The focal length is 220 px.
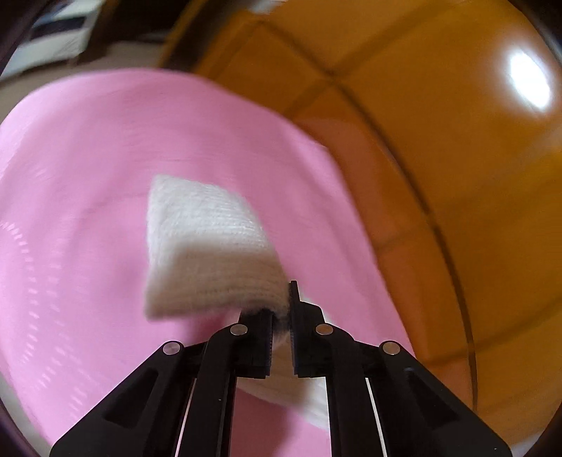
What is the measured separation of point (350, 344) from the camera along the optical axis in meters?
0.067

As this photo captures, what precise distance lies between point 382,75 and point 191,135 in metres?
0.405

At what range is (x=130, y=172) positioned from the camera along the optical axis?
0.502ft

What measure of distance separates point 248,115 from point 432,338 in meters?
0.650

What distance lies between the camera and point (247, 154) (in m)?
0.281

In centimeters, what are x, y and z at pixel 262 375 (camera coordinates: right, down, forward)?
(-0.6, 5.0, 6.5)

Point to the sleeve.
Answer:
[208, 243]

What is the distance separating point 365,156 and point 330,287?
29.4 cm

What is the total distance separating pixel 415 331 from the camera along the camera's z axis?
432 millimetres

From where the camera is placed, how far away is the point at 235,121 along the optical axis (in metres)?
0.291

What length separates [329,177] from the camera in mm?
438

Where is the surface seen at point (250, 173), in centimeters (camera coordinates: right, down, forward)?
(-3.8, -7.9, 27.1)

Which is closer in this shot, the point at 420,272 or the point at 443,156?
the point at 443,156

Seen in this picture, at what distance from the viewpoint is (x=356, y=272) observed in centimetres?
35.3

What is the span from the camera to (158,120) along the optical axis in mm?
192

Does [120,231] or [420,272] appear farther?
[420,272]

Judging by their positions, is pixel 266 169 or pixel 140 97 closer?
pixel 140 97

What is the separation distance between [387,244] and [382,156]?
0.191 meters
